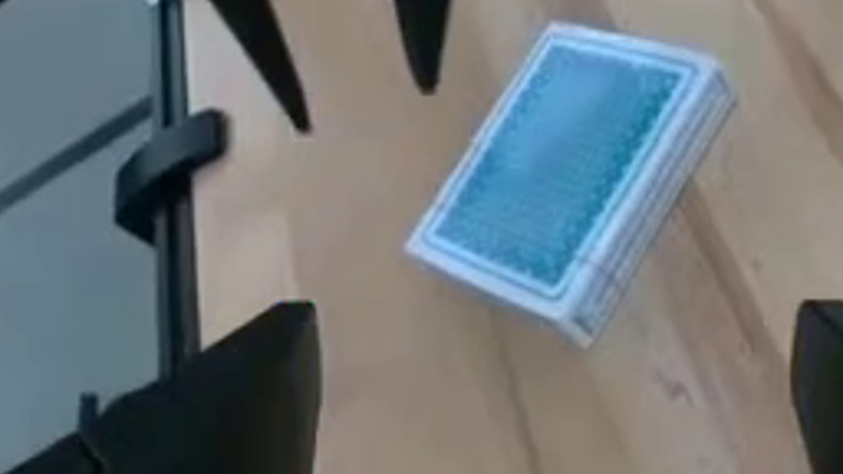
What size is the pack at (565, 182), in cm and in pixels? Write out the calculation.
Physical size ≈ 9.1 cm
Opposite edges: (496, 297), (651, 40)
Apparent size = √((651 - 496)² + (297 - 40)²) = 300 px
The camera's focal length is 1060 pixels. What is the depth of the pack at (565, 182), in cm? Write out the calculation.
Distance from the camera = focal length · physical size / apparent size = 1060 · 9.1 / 300 = 32.2 cm
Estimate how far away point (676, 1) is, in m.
0.35
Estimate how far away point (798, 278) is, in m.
0.28
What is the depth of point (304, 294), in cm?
37.1
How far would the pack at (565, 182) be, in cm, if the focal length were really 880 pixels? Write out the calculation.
Distance from the camera = focal length · physical size / apparent size = 880 · 9.1 / 300 = 26.7 cm
